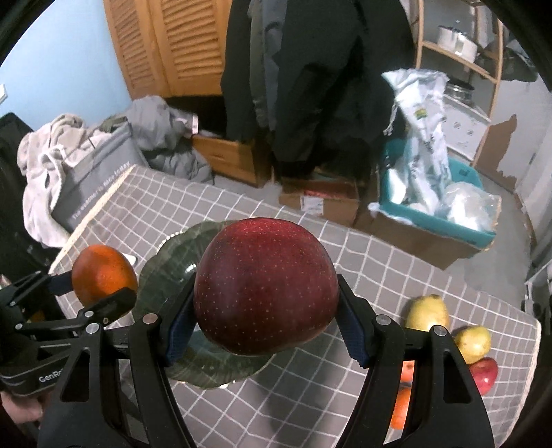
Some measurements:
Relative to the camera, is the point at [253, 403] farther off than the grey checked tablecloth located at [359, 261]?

no

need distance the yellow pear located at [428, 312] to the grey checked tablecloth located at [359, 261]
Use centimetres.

approx. 12.9 centimetres

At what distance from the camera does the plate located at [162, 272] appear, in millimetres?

approx. 305 millimetres

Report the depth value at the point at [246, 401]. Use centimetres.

approx. 19.1 centimetres

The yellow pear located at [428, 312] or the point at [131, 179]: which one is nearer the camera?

the yellow pear located at [428, 312]

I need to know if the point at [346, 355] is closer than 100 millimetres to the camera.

no

